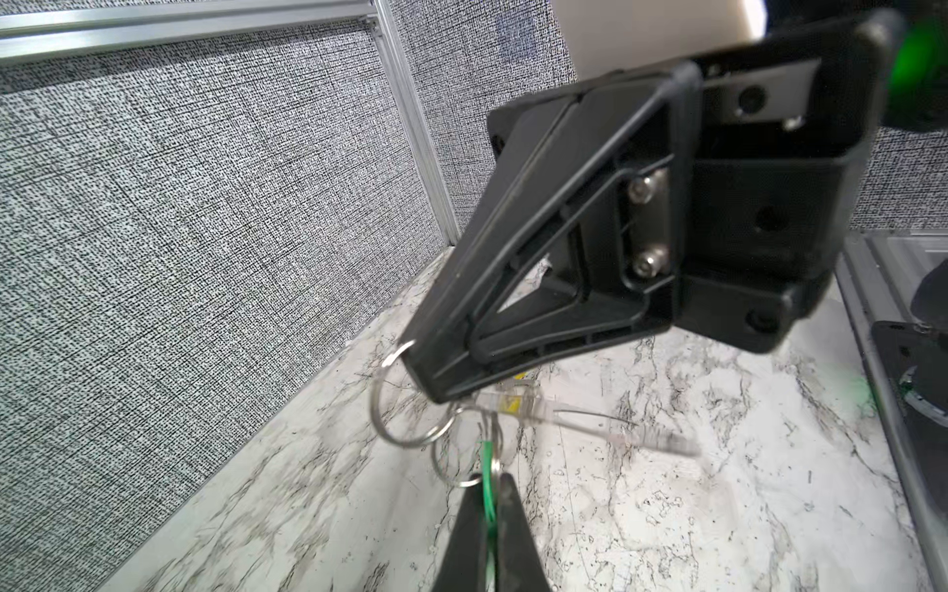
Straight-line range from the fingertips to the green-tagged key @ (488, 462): 1.0 cm.
